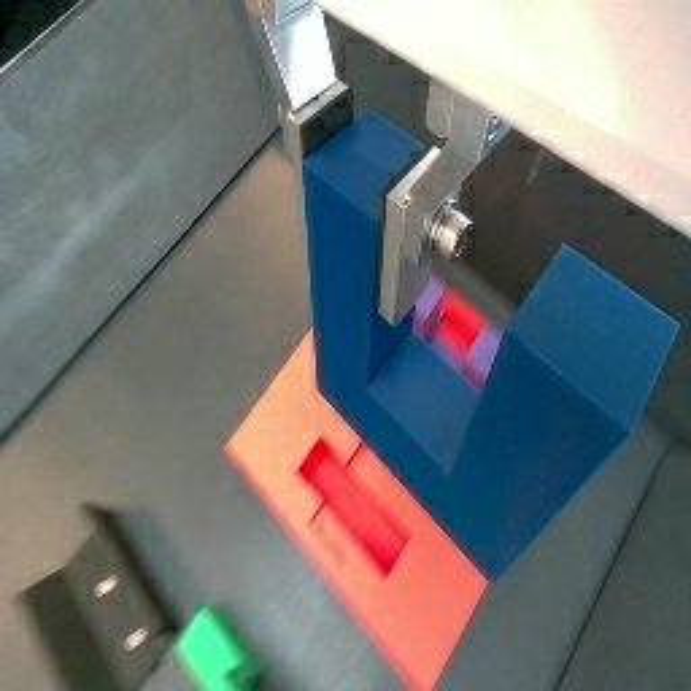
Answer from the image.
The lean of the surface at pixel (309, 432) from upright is 88°.
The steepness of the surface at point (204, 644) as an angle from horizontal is 1°.
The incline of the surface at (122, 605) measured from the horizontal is 1°.
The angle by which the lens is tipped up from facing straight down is 25°.
